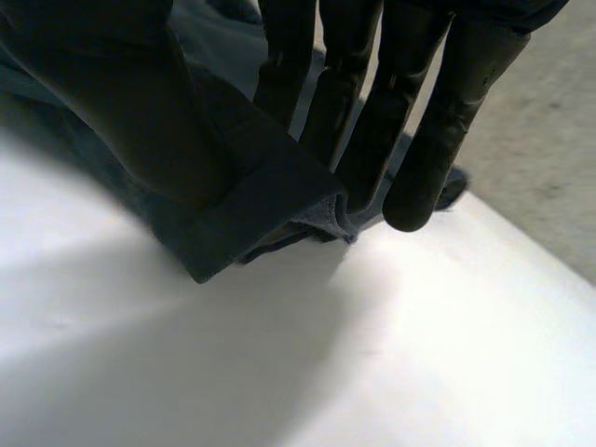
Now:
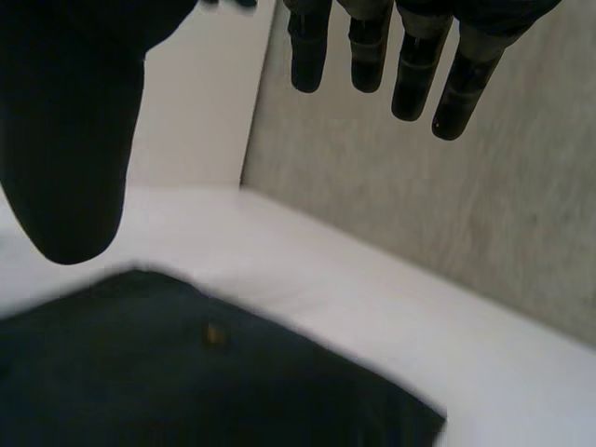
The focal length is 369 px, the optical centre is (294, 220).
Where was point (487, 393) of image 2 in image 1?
[436, 215]
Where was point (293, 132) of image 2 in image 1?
out of view
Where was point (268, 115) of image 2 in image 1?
out of view
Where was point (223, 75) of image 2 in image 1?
out of view
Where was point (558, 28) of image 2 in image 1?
out of view
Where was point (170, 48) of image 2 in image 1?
out of view
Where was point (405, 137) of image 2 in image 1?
out of view
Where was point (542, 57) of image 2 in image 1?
out of view
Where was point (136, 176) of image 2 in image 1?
out of view
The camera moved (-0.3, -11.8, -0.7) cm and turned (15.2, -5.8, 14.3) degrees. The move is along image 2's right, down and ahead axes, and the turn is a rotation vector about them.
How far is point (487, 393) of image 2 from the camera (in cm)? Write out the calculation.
In image 1: (436, 215)
Lens distortion: small
Corrected for the turn = (436, 215) rotated by (-15.2, 5.8, -14.3) degrees = (490, 273)
Shift in y = 273 − 393 = -120 px
Pixels from centre = 273 − 220 = 53 px
Depth = (focal length × move down − pixels from centre × move ahead) / shift = (369 × (-11.8) − 53 × (-0.7)) / (-120) = (-4354.2 − (-37.1)) / (-120) = -4317.1 / (-120) = 36.0 cm
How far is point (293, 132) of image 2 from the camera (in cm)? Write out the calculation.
In image 1: out of view, so can't triangulate
Estimated depth ≈ 87.4 cm
